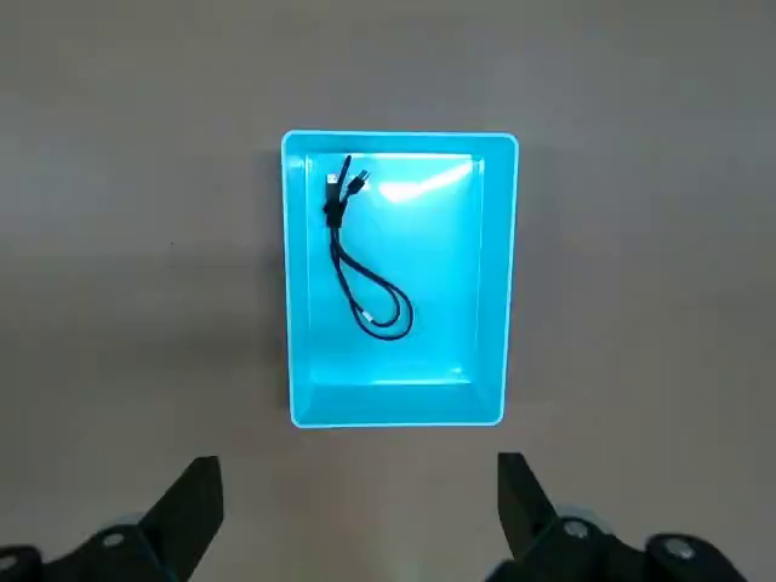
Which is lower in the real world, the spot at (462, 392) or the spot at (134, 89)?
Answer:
The spot at (134, 89)
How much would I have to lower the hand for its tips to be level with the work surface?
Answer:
Around 447 mm
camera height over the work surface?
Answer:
Around 589 mm
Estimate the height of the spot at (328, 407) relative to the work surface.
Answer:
Around 57 mm
